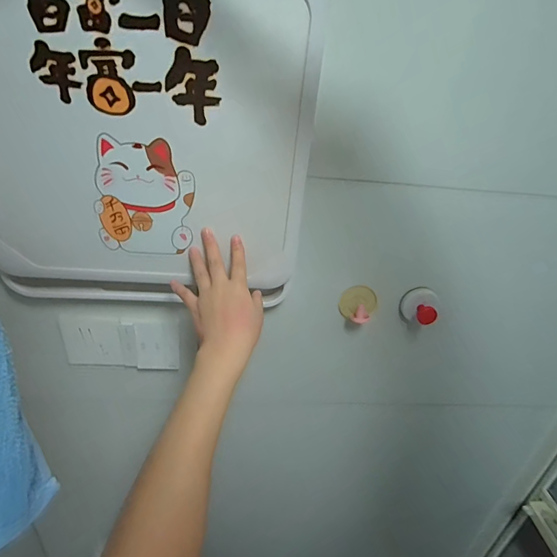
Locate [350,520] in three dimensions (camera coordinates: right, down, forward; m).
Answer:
(0.203, 0.684, 1.072)

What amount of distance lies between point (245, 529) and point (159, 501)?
3.332 ft

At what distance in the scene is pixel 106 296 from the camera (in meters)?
0.53

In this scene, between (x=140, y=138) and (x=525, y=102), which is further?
(x=525, y=102)

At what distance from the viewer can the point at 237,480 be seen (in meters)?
1.10

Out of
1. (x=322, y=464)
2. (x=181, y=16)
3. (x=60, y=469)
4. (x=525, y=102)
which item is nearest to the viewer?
(x=181, y=16)

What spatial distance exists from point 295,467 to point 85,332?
0.78 metres

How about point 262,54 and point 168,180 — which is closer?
point 262,54

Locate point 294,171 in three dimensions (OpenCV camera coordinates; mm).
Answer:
(19, -121, 434)

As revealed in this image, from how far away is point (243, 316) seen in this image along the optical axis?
402 mm

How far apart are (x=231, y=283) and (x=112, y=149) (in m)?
0.19

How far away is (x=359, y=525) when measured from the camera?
1.07 m

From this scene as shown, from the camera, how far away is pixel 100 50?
36.5 centimetres

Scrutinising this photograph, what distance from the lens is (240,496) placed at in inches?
43.48

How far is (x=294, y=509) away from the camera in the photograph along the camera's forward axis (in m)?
1.11

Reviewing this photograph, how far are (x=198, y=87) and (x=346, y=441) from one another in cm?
95.7

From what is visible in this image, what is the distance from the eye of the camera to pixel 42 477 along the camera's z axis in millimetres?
231

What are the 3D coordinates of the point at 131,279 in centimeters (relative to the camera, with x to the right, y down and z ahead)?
(-19.2, 0.1, 49.9)

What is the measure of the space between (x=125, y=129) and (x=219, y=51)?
0.407ft

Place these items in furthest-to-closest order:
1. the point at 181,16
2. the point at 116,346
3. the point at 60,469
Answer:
the point at 60,469, the point at 116,346, the point at 181,16

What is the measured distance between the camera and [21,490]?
0.20m

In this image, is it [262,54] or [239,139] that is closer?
[262,54]

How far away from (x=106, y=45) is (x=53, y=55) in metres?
0.05
